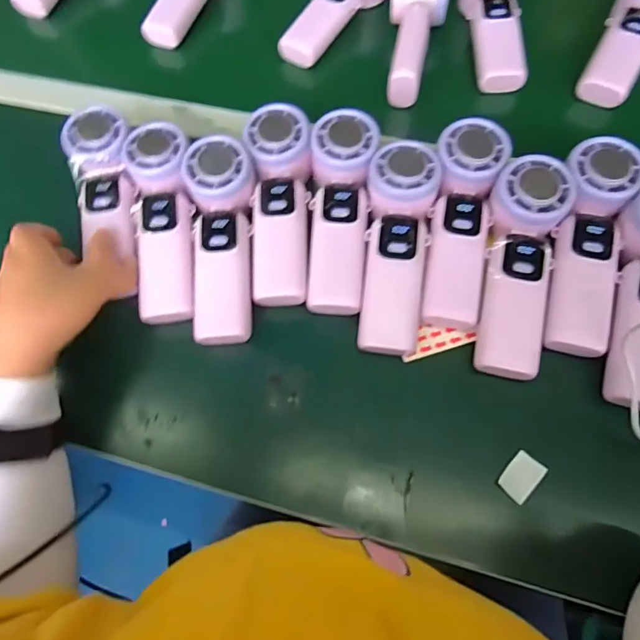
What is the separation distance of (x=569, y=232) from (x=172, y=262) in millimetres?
306

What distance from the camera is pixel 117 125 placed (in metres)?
0.412

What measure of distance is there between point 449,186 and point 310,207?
0.375 feet

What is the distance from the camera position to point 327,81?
53.6cm

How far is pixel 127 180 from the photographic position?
1.367 ft

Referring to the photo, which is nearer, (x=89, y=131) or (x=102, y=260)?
(x=102, y=260)

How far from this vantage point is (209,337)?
0.369 metres

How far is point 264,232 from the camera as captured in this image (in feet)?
1.294

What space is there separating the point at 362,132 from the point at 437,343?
18.0 centimetres

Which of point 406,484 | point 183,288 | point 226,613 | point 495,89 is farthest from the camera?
point 495,89

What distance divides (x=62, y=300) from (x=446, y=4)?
466 mm

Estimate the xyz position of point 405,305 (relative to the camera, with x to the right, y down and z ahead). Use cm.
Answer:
(6.3, -1.1, 37.0)

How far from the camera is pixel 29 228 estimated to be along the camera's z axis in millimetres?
373

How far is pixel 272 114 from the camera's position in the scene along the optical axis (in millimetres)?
405

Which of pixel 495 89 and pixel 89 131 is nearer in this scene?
pixel 89 131

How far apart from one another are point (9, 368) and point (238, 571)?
0.660ft

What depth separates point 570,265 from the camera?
1.213ft

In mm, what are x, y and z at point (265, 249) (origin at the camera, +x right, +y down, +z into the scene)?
(-44, -57, 391)

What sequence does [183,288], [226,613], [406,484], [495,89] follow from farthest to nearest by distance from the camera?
[495,89] → [183,288] → [406,484] → [226,613]

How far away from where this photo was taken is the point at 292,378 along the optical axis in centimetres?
38.0

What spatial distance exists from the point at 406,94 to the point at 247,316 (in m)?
0.269

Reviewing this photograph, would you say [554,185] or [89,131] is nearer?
[554,185]

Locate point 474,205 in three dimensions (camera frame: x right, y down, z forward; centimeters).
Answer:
(12.1, -9.0, 38.5)
